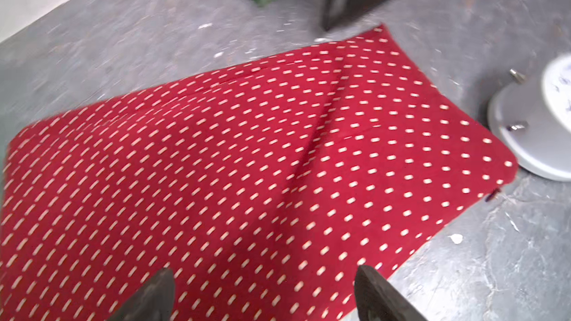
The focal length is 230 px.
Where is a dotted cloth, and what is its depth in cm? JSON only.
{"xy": [259, 176], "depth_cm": 20.2}
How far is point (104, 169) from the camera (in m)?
0.219
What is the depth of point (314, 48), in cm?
24.5
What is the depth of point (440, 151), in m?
0.174
